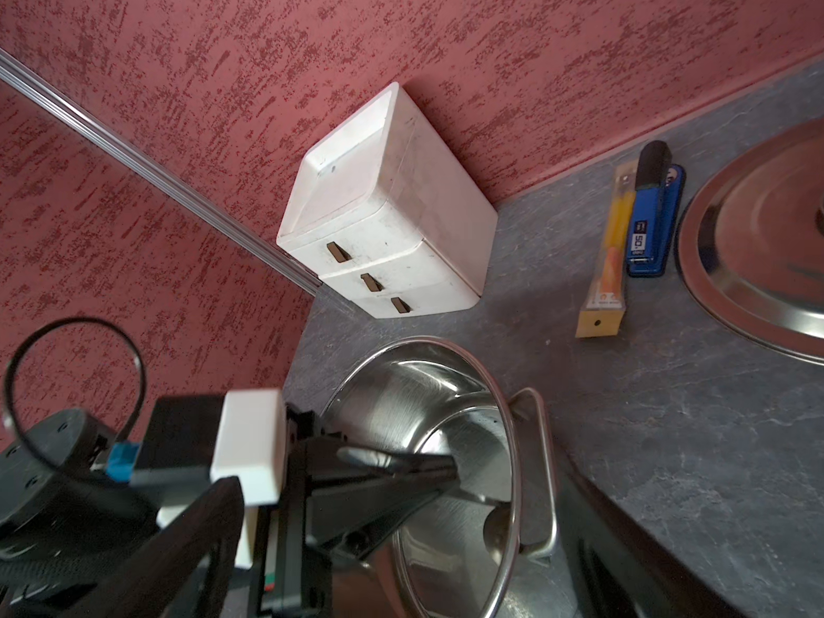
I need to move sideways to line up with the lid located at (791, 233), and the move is 36.7 centimetres right.
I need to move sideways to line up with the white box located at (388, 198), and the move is 1.2 centimetres left.
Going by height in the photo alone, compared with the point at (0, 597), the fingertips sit higher.
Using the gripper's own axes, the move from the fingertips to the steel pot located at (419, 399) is 3.0 centimetres right, 23.4 centimetres down and 29.7 centimetres forward.
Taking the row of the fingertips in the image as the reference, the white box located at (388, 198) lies above it.
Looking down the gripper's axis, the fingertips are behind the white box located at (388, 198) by 39.2 centimetres.
